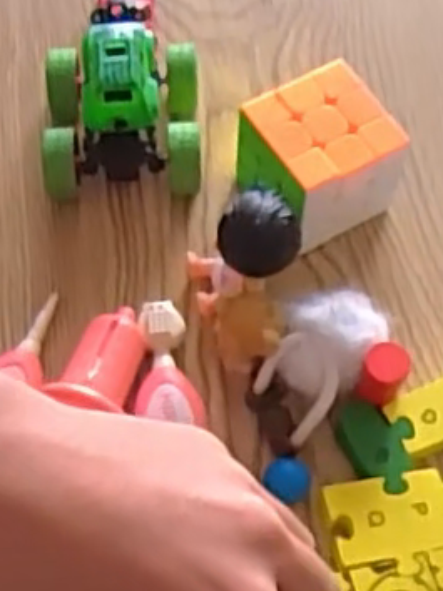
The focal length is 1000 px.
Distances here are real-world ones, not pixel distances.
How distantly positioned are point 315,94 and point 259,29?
0.114 meters

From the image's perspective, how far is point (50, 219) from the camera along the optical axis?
493mm

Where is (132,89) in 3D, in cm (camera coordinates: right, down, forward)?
(-4.0, -9.2, 44.3)

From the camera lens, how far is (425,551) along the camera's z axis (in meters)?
0.407

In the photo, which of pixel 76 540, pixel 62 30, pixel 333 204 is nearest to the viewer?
pixel 76 540

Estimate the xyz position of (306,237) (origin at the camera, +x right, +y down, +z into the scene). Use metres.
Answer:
(0.040, -0.027, 0.476)

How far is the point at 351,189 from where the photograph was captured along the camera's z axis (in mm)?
461

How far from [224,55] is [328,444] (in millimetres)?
230

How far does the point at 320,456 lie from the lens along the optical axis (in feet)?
1.424

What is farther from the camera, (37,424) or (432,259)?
(432,259)

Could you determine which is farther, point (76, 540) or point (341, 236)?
point (341, 236)

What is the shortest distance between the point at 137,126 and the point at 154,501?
215mm

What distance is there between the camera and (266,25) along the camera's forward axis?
557 millimetres

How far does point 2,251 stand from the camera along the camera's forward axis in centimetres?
48.7

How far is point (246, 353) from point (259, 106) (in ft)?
0.376

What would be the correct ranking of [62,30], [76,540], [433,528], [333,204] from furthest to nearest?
[62,30] → [333,204] → [433,528] → [76,540]

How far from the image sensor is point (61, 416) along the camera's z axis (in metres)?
0.306

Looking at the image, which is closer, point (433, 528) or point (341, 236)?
point (433, 528)

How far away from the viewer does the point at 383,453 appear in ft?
1.398

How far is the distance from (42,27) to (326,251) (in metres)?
0.203

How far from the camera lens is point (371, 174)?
456mm

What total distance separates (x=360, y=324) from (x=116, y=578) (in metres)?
0.179

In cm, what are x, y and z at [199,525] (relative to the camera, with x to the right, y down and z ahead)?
(-0.6, 6.7, 29.3)
